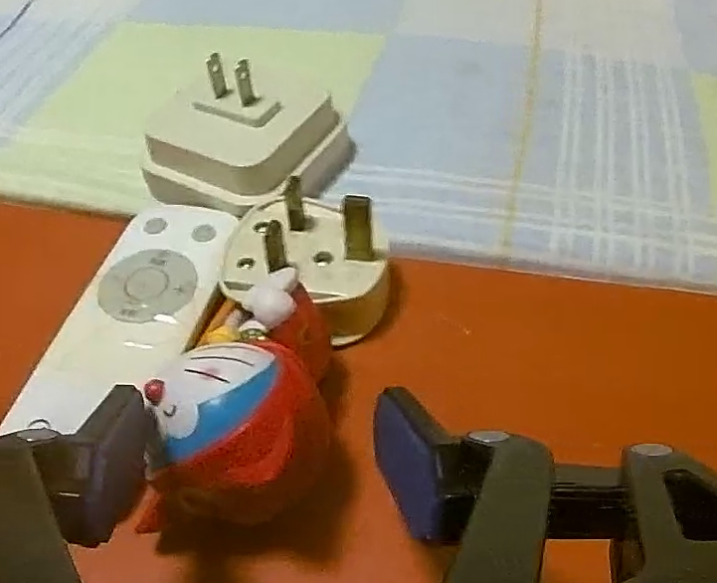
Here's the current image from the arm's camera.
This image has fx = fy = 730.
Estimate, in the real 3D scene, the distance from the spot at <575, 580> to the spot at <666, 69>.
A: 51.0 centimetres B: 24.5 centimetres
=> B
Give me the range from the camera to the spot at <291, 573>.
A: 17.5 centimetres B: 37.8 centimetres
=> A
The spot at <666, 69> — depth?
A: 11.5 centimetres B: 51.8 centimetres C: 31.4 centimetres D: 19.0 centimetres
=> C
